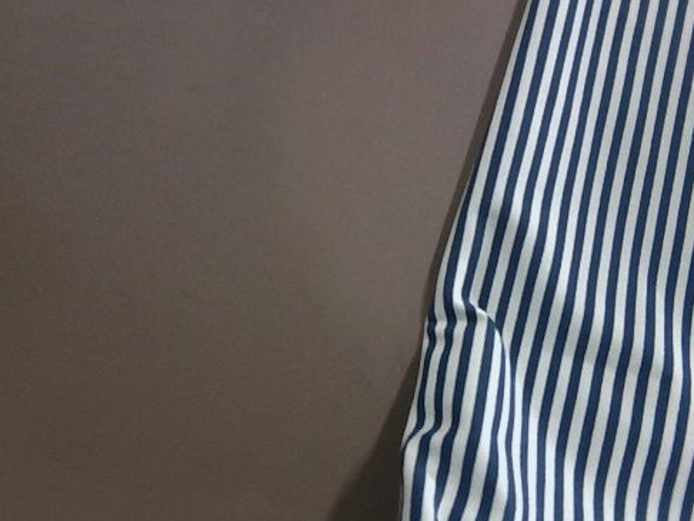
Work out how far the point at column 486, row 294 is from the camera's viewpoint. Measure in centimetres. 20.2
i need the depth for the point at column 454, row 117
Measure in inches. 8.4
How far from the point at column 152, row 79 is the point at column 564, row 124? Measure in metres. 0.134
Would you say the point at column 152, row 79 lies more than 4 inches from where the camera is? yes
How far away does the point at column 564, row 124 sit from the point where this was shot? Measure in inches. 8.2
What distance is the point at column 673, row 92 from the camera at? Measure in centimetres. 21.0
